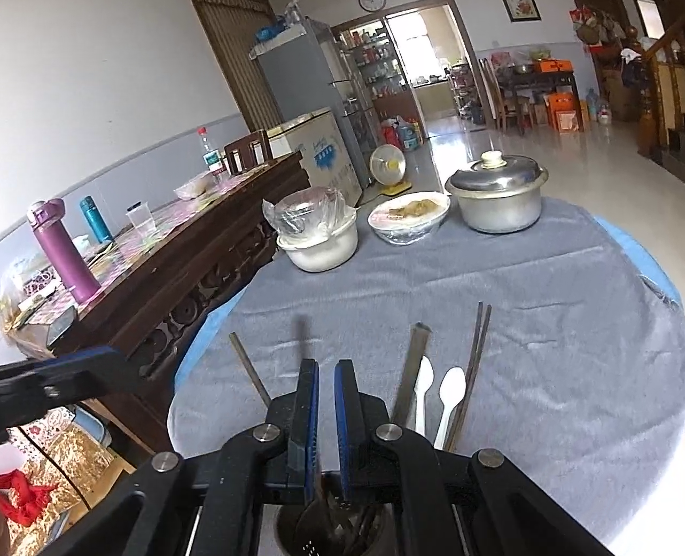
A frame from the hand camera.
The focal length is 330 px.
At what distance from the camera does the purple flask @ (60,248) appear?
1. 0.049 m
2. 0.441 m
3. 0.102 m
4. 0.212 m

2. 0.441 m

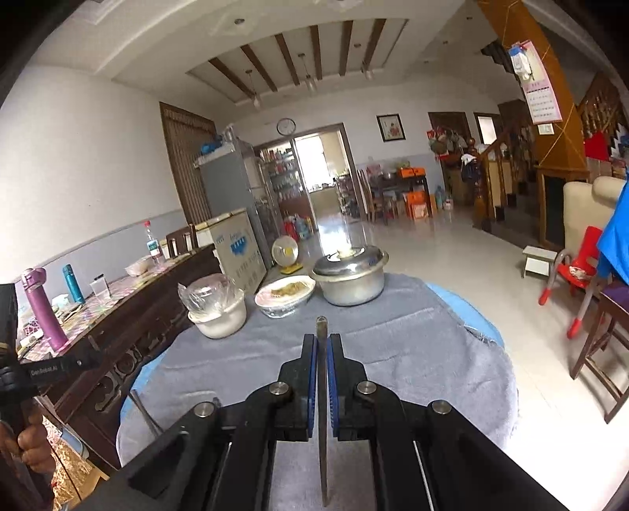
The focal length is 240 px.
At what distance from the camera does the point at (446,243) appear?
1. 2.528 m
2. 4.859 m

1. 2.528 m

